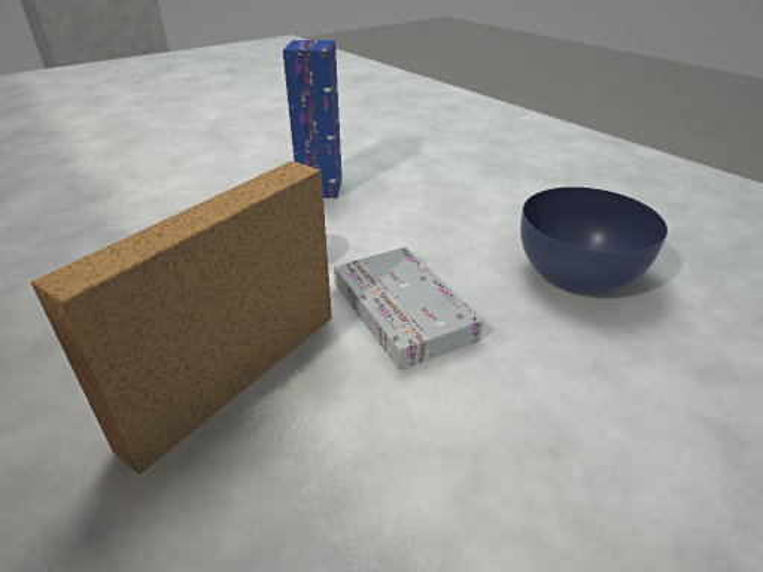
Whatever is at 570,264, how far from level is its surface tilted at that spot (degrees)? 83 deg
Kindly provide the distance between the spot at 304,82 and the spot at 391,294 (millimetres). 281 millimetres
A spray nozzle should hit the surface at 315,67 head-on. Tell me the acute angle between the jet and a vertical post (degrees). 90 deg
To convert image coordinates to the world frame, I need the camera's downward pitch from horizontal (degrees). 36 deg
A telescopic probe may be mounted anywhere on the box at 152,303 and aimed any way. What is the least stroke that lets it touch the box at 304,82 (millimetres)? 224 millimetres
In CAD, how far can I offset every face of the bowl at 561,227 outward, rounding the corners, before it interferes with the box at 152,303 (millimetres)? 191 millimetres
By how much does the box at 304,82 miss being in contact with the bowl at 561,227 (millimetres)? 242 millimetres
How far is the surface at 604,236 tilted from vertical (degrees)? 32 deg
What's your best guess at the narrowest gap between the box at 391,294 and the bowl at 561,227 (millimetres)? 88 millimetres
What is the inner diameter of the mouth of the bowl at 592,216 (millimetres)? 128 millimetres
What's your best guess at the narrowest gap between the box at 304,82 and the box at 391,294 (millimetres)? 173 millimetres
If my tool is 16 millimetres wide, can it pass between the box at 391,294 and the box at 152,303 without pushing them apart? Yes
